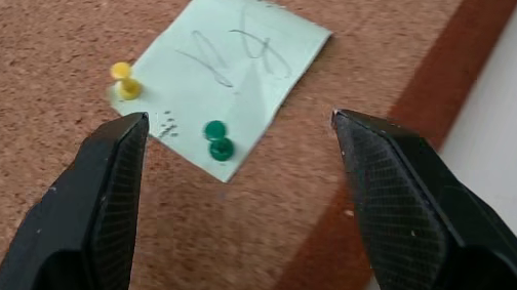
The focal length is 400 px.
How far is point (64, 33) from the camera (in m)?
0.152
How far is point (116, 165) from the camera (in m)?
0.077
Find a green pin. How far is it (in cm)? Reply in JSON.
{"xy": [217, 138], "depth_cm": 12.2}
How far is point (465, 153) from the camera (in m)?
0.135
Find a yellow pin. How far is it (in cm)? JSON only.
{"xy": [125, 80], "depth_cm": 13.1}
